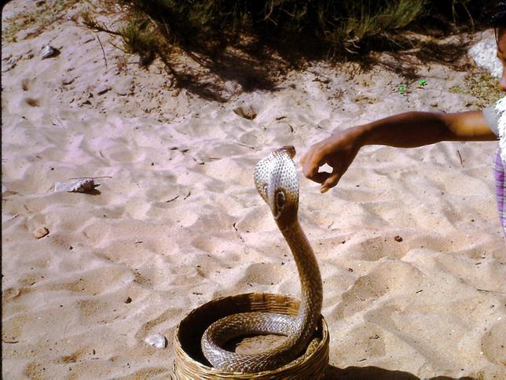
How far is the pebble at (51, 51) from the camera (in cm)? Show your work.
Opposite edges: (39, 55), (59, 50)
True span ≈ 21.1 cm
Apparent span = √((59 − 39)² + (55 − 50)²) = 21 px
Focal length ≈ 570 px
Depth = focal length × true span ÷ apparent span = 570 × 21.1 ÷ 21 = 572.7 cm
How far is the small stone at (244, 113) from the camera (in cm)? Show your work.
Opposite edges: (234, 107), (255, 118)
True span ≈ 21.4 cm
Apparent span = √((255 − 234)² + (118 − 107)²) = 24 px
Depth = focal length × true span ÷ apparent span = 570 × 21.4 ÷ 24 = 508.2 cm
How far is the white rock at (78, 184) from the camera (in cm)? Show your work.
Opposite edges: (54, 190), (98, 184)
True span ≈ 29.6 cm
Apparent span = √((98 − 54)² + (190 − 184)²) = 44 px
Depth = focal length × true span ÷ apparent span = 570 × 29.6 ÷ 44 = 383.5 cm
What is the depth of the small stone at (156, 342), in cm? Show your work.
Opposite edges: (144, 339), (166, 346)
True span ≈ 10.5 cm
Apparent span = √((166 − 144)² + (346 − 339)²) = 23 px
Depth = focal length × true span ÷ apparent span = 570 × 10.5 ÷ 23 = 260.2 cm
